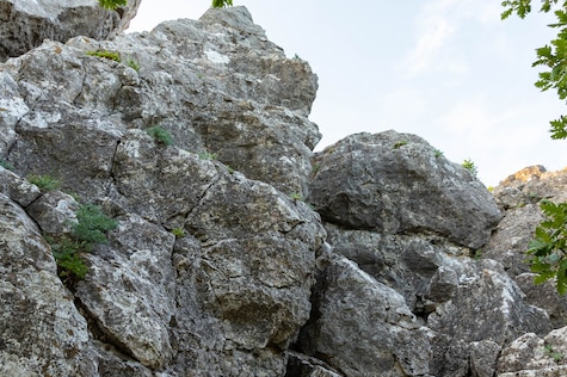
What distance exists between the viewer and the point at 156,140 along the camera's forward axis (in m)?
14.8

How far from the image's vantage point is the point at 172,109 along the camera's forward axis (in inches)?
746

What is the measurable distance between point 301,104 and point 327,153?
4.25 metres

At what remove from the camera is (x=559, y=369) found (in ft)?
34.5

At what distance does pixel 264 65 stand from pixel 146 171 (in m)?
16.4

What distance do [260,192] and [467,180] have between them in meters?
13.7

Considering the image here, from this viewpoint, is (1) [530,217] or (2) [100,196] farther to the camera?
(1) [530,217]

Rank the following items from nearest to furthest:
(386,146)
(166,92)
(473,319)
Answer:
(473,319) < (166,92) < (386,146)

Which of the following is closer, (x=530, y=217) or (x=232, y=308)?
(x=232, y=308)

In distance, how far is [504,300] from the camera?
16.0 meters

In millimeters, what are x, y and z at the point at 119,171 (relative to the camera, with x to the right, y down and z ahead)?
(-4867, -520, 13428)

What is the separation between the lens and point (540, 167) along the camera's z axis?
27101mm

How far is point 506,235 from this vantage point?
21.2m

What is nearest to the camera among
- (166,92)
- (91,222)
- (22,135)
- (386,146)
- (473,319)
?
(91,222)

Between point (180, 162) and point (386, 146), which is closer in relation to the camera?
point (180, 162)

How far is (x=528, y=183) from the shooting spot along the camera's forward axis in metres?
25.2

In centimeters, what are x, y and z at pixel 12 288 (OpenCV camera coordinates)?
(-420, 154, 699)

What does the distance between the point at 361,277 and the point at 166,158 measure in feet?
24.2

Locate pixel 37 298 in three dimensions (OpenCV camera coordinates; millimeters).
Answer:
(-3853, 1727, 7083)

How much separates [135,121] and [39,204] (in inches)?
282

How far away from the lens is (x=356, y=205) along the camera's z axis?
21099 millimetres

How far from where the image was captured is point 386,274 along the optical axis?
19.5 m

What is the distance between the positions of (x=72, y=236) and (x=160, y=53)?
16.0 meters
